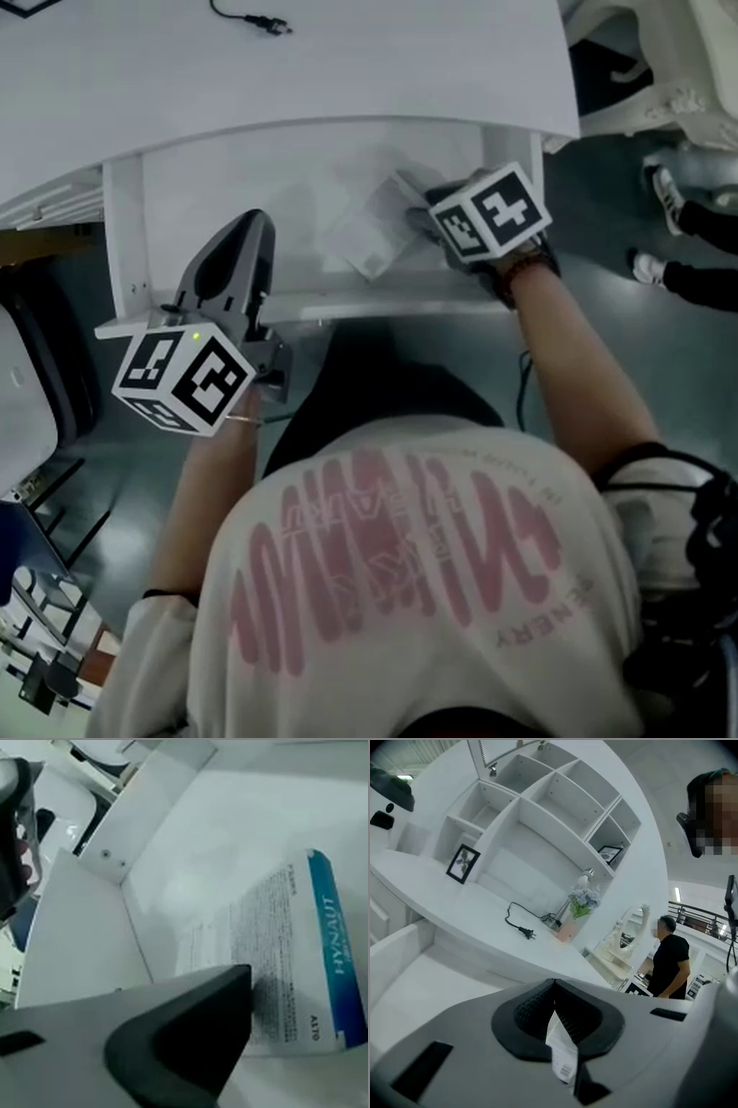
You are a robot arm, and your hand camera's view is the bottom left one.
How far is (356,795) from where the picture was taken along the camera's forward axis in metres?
0.130

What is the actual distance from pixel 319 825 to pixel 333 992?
0.122 metres

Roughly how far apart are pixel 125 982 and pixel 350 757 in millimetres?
275

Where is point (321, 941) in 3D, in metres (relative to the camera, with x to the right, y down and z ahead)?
(0.053, 0.010, 0.095)

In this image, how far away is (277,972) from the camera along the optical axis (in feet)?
0.368

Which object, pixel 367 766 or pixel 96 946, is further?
pixel 96 946

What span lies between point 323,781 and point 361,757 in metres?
0.038

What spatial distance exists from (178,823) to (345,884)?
0.292 meters

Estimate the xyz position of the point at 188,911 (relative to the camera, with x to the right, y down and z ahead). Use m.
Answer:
(0.004, -0.012, 0.259)

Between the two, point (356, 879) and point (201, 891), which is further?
point (201, 891)

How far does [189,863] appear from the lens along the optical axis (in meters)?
0.290

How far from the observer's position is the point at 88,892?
0.372m

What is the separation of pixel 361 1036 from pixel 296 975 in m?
0.036

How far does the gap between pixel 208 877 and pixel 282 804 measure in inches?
3.89

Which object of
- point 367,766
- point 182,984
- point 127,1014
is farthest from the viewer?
point 367,766

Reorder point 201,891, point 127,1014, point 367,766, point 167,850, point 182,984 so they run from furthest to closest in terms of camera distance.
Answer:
point 167,850 > point 201,891 > point 367,766 > point 182,984 > point 127,1014

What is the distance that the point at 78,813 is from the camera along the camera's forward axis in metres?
1.132

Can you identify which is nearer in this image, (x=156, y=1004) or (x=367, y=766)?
(x=156, y=1004)

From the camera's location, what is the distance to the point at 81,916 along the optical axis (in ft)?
1.006

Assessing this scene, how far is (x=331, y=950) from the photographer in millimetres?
92

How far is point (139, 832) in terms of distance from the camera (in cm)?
43.1

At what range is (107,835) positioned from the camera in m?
0.423

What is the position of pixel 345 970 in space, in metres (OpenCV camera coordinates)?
(0.060, 0.022, 0.090)
